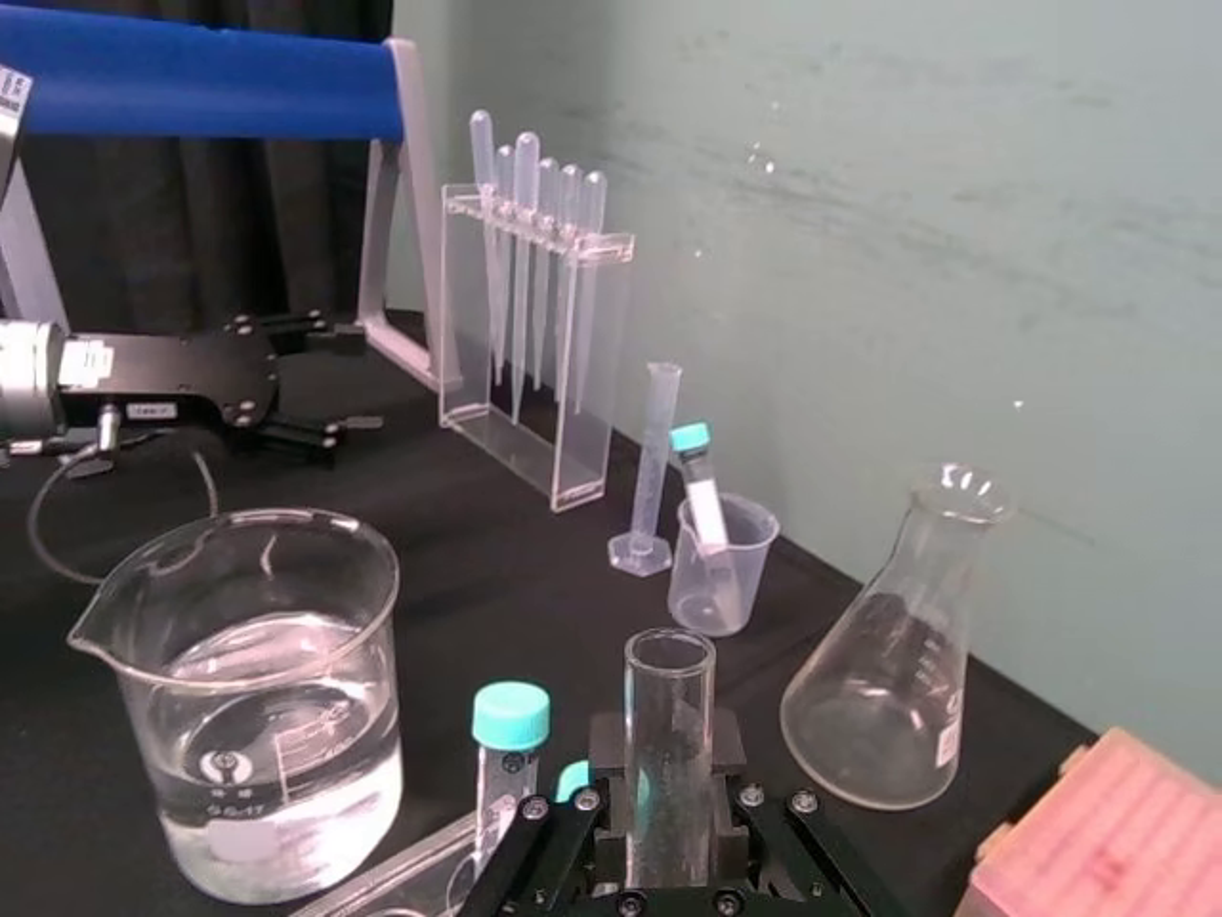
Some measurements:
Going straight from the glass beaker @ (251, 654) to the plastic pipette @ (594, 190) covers 31.4 centimetres.
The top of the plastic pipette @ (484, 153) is 23.4 centimetres above the work surface.
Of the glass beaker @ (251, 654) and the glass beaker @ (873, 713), the glass beaker @ (251, 654) is less tall.
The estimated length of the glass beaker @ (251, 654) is 14.3 centimetres.
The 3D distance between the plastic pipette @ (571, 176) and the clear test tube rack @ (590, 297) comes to 7.2 centimetres.
